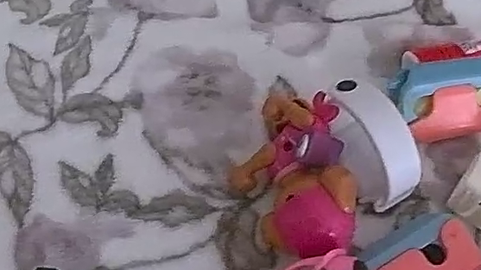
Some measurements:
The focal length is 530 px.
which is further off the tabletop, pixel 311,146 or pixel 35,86 Pixel 311,146.
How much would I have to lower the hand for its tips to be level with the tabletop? 4.3 in.
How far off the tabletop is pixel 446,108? 0.8 in.
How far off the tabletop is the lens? 9.5 in.
